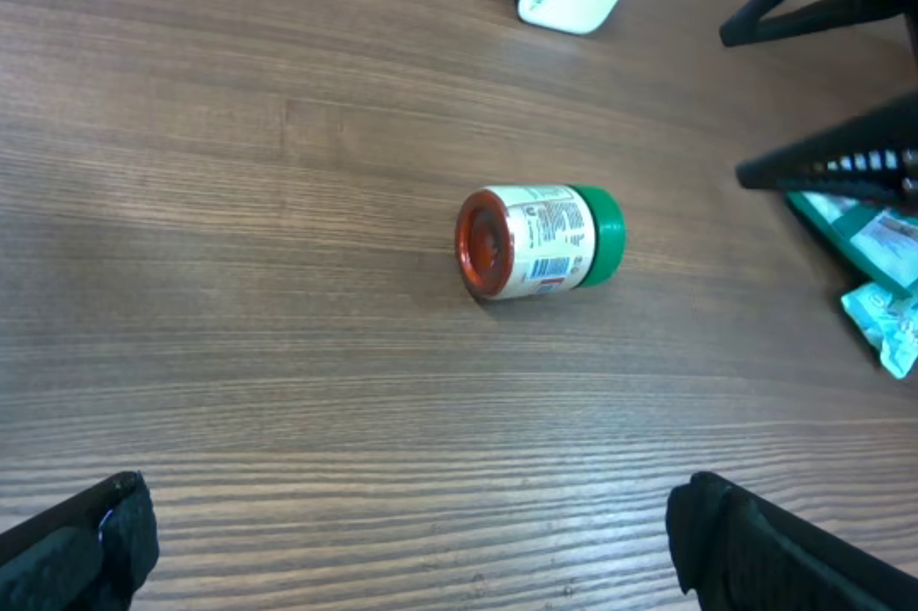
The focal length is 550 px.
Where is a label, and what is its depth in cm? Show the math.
Position in the image: (549, 218)
Opposite edges: (540, 186), (544, 293)
Apparent span = sqrt((544 - 540)^2 + (293 - 186)^2) = 107 px
True span: about 6.2 cm
Depth = focal length * true span / apparent span = 550 * 6.2 / 107 = 31.9 cm
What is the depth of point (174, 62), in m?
0.33
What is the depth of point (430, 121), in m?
0.39
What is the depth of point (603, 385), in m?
0.36
